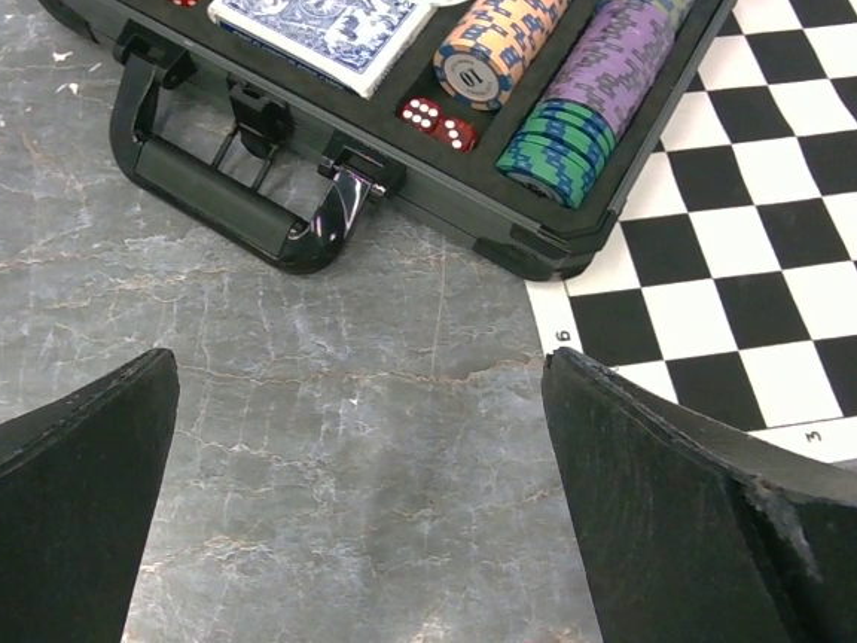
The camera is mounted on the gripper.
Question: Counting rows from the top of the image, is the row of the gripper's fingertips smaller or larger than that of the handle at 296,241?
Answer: Larger

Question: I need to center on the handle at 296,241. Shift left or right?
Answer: Left

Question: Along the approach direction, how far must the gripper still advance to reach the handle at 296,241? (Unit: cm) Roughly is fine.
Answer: 12cm

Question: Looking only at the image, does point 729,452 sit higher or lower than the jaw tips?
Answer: Lower

